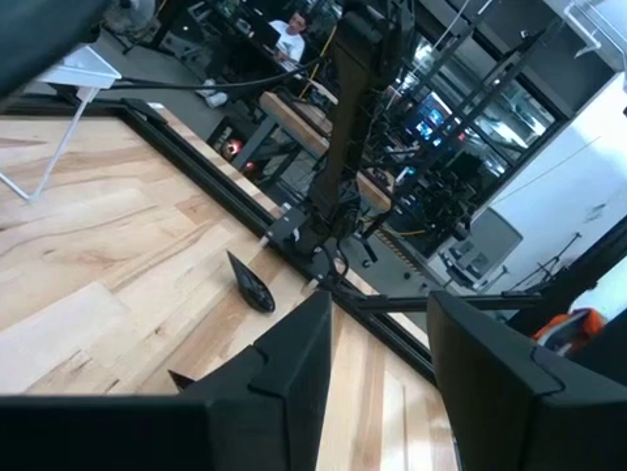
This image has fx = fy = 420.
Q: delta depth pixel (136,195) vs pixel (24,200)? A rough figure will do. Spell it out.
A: one hundred thirty-eight millimetres
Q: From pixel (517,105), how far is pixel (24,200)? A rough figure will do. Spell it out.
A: three thousand eight hundred three millimetres
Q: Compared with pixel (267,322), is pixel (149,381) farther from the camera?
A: no
